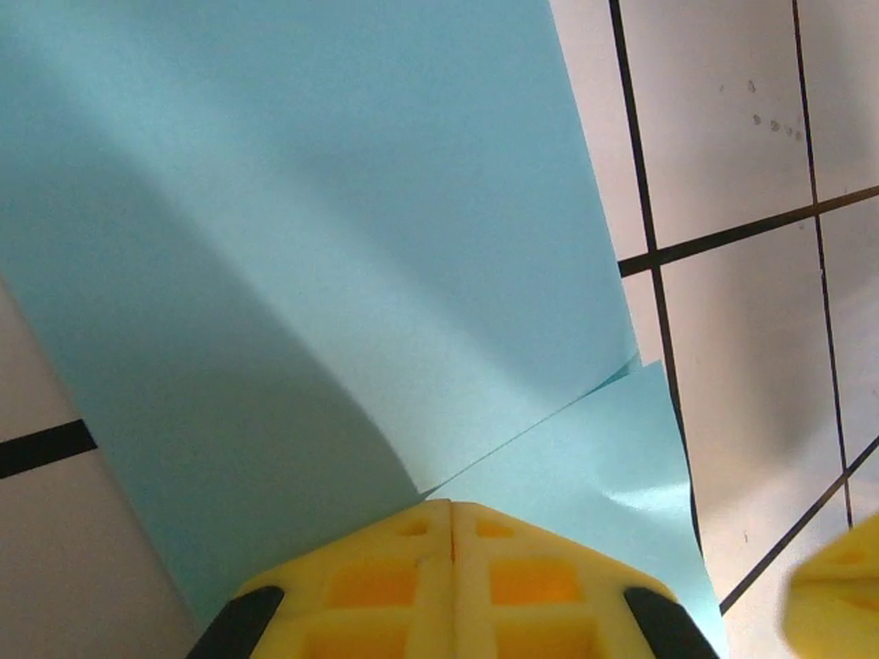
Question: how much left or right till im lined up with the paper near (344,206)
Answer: Left 0.6 in

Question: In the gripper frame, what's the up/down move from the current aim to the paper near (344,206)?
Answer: Up 2.0 in

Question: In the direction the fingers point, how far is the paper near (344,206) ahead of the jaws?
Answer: 0.6 in

